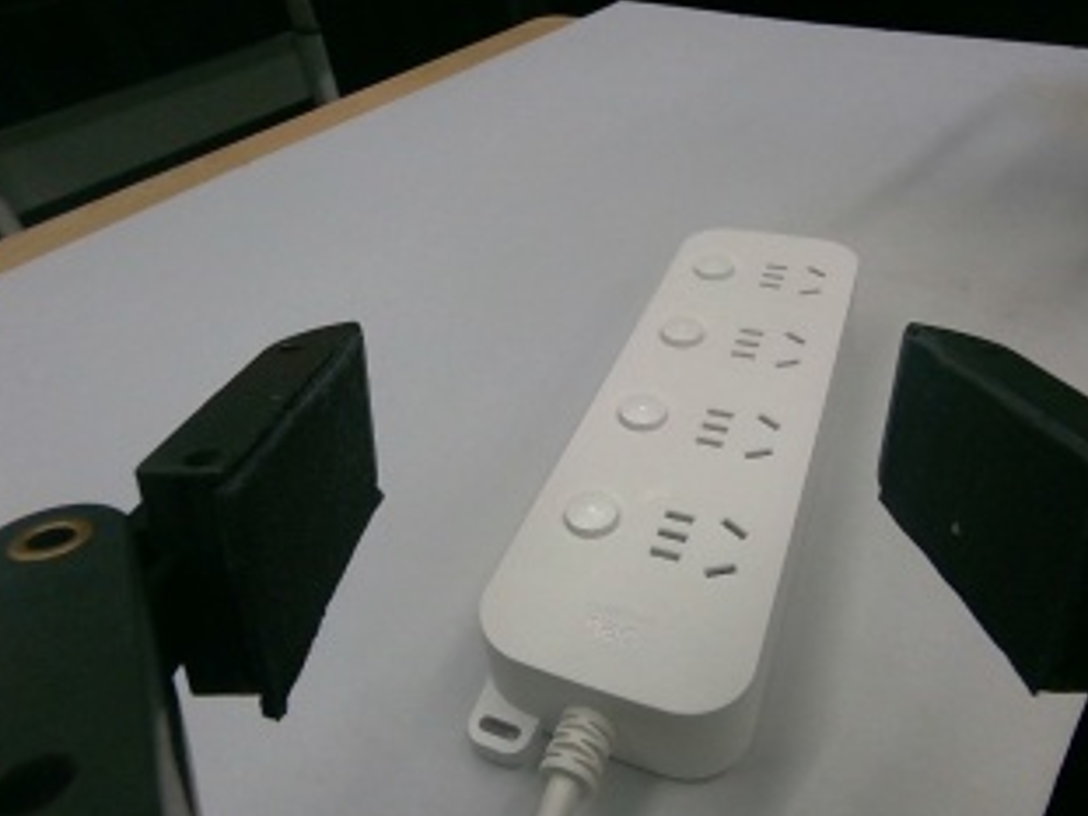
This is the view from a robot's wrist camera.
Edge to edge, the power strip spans 6.7 centimetres.
